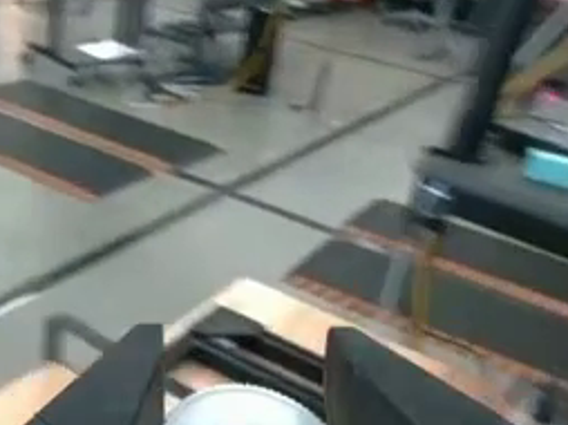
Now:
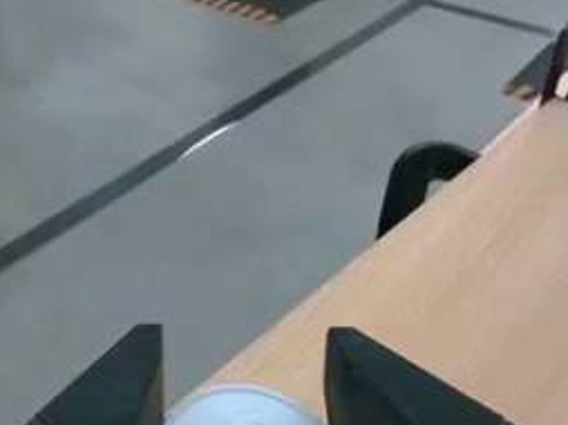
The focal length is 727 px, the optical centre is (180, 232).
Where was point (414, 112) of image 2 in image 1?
[204, 294]
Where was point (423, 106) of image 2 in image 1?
[212, 288]
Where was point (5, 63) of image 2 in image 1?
out of view
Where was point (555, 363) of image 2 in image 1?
out of view
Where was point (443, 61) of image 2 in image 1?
[236, 248]
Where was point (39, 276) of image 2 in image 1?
out of view
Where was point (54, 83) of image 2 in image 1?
out of view
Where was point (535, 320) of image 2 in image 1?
out of view
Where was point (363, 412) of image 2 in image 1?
on the gripper
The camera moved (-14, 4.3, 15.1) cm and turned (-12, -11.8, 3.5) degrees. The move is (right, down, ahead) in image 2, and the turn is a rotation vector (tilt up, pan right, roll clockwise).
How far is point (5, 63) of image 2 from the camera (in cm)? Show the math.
Same point in image 1: out of view, so can't triangulate
Depth ≈ 255.3 cm
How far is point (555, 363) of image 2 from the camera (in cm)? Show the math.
Same point in image 1: out of view, so can't triangulate
Depth ≈ 19.7 cm
